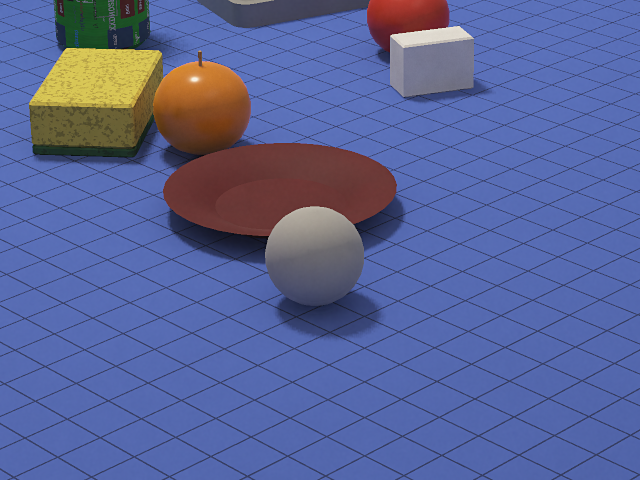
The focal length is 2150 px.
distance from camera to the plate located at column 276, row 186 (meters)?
1.38
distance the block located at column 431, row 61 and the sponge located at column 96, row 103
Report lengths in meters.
0.25
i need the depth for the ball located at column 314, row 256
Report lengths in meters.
1.20
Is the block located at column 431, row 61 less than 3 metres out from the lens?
yes
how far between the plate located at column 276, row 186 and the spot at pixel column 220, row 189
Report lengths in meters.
0.04
